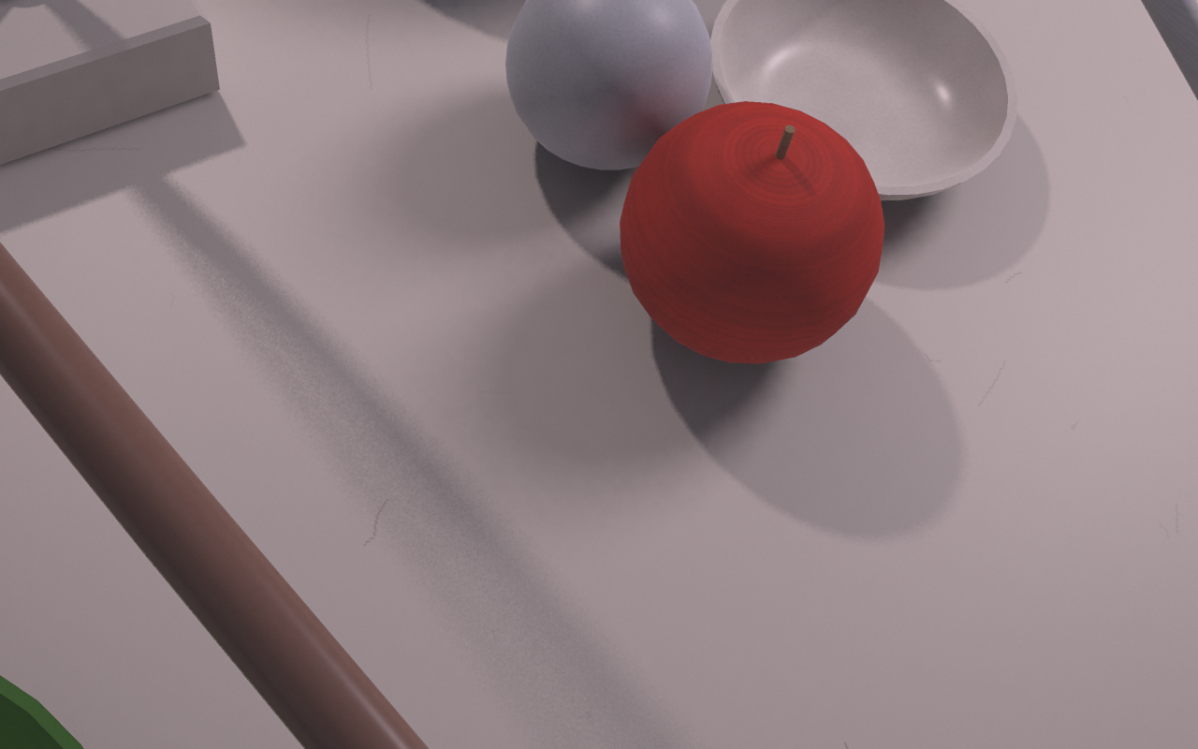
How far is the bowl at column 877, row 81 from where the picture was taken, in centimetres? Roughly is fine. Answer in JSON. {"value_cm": 46}
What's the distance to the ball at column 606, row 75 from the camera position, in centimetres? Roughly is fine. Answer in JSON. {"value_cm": 38}
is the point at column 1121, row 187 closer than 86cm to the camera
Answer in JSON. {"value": true}
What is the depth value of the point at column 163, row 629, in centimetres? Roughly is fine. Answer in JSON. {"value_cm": 33}
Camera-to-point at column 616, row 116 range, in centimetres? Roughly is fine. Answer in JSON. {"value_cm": 38}
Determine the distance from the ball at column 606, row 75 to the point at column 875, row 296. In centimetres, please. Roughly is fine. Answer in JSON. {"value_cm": 11}
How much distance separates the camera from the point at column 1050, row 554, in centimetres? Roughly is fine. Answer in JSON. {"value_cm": 38}
